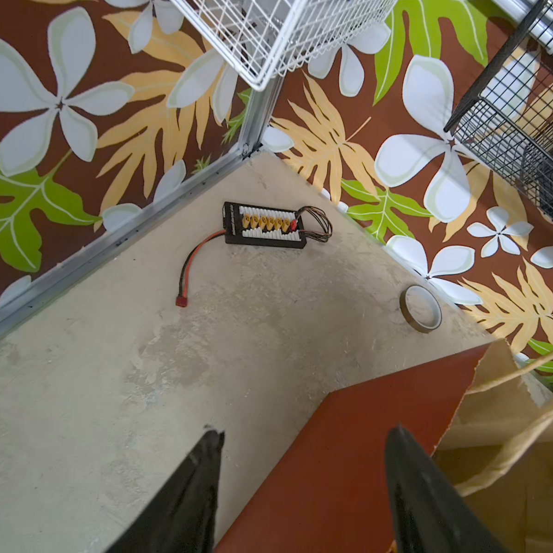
[INFO] the connector board at (263,229) approach depth from the fingertips: 0.428 m
[INFO] gripper-frame in-plane gripper move to the bag at (350,455): 0.029 m to the right and 0.128 m down
[INFO] required lateral move for the connector board at (263,229): left
[INFO] remaining gripper advance to the bag at (350,455): 0.084 m
